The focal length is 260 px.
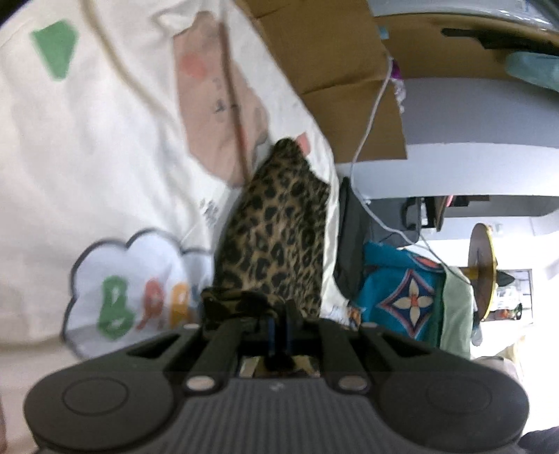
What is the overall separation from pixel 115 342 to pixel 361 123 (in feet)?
1.990

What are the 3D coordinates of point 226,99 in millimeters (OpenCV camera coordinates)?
(-59, -167, 267)

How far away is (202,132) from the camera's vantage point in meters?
0.230

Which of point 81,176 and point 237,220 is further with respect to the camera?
point 237,220

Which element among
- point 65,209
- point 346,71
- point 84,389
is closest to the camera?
point 84,389

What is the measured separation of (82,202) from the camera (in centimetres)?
12.9

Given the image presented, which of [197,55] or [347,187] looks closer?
[197,55]

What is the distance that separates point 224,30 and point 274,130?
0.577 feet

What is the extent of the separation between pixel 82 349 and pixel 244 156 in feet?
0.858

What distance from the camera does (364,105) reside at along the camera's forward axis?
19.29 inches

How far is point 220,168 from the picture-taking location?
0.259 meters

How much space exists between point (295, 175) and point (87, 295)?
0.917ft

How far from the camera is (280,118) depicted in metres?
0.389

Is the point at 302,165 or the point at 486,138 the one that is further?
the point at 486,138

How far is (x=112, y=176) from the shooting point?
0.149 meters

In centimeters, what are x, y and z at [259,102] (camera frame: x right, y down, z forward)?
(-2.5, -19.7, 33.0)

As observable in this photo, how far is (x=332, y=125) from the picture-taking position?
22.13 inches

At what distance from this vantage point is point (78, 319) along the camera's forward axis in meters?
0.120

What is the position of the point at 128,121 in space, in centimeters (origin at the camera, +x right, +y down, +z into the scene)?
(-11.2, -9.0, 15.6)

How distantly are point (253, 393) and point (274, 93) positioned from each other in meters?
0.426

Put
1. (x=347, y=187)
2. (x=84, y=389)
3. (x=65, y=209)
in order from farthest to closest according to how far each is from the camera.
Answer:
(x=347, y=187) > (x=65, y=209) > (x=84, y=389)

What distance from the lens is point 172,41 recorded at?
177mm
